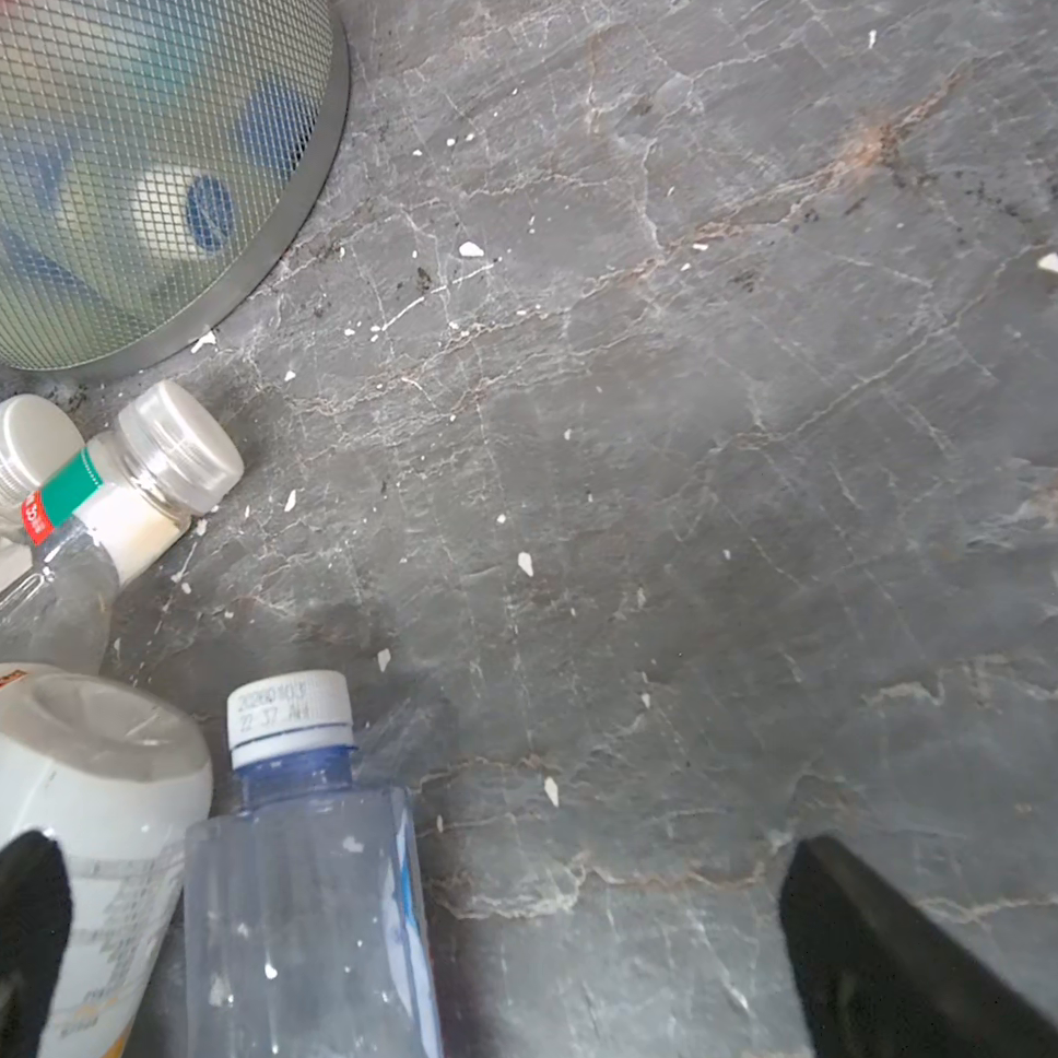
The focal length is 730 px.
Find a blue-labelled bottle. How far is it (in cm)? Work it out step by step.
Location: (303, 886)
Opposite edges: (184, 889), (419, 886)
Span in pixels = sqrt((419 - 184)^2 + (889 - 886)^2) = 235 px
Actual span: about 5.3 cm
Depth = focal length * actual span / span in pixels = 730 * 5.3 / 235 = 16.5 cm
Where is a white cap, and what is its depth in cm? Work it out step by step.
Location: (289, 713)
Opposite edges: (227, 728), (349, 704)
Span in pixels = sqrt((349 - 227)^2 + (728 - 704)^2) = 124 px
Actual span: about 3.1 cm
Depth = focal length * actual span / span in pixels = 730 * 3.1 / 124 = 18.2 cm
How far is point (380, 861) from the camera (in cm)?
16.3
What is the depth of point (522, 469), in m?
0.222
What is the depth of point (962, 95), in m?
0.207
